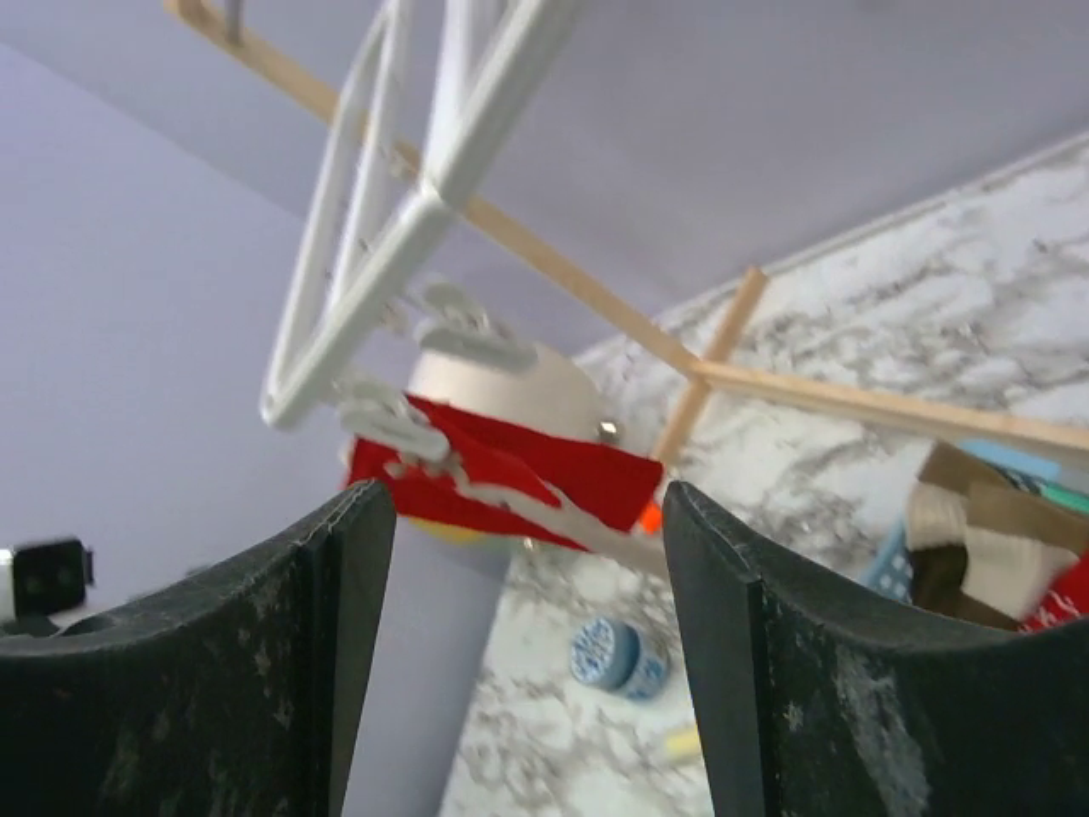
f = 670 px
If this image were displayed mirrored, would the white clip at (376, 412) show up on the right or left half?
[A] left
[B] right
[B]
Moving the basket at (887, 577) away from the photo's centre by pulling: which side is the puller on, left or right?
[A] left
[B] right
[B]
